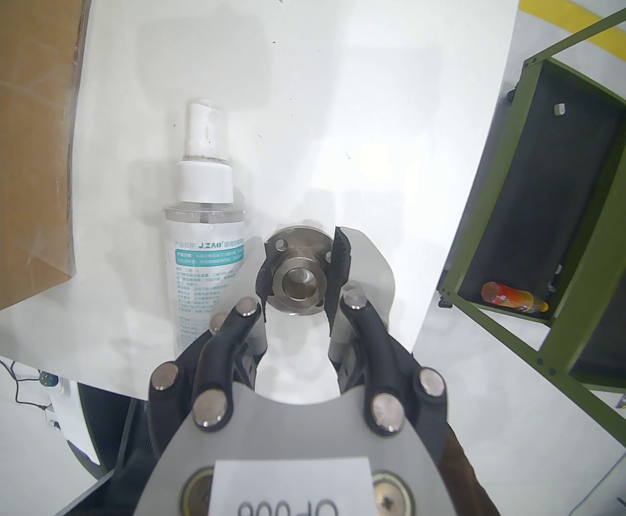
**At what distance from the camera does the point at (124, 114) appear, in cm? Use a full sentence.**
The depth of the point at (124, 114) is 12.7 cm.

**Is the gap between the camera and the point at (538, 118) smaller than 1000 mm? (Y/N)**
Y

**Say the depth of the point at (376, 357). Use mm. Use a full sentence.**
The camera sees the point at (376, 357) at a depth of 69 mm.

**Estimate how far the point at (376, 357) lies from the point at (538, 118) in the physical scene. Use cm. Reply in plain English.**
Straight-line distance, the point at (538, 118) to the point at (376, 357): 83.6 cm.

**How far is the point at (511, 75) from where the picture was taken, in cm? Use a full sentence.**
Looking through the camera, the point at (511, 75) is about 62.6 cm away.

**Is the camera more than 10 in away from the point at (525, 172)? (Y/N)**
Y

